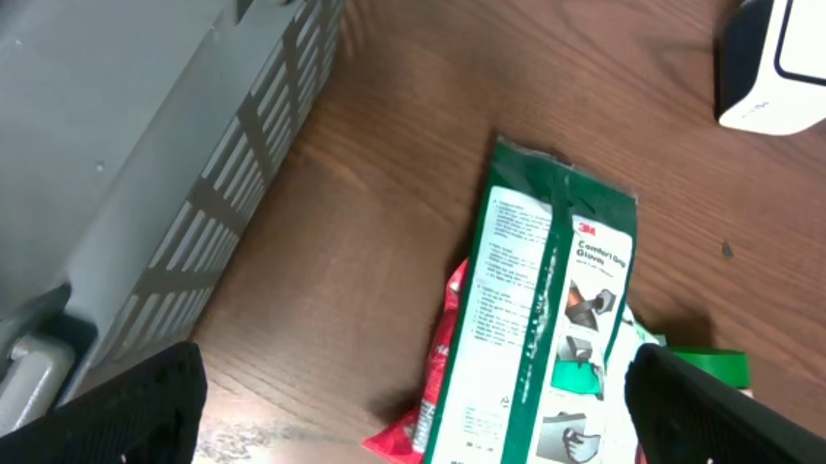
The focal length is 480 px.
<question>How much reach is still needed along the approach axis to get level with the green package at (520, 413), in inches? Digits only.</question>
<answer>6.4</answer>
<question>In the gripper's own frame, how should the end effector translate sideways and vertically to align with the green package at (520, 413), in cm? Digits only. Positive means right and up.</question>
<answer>(+7.7, -20.6)</answer>
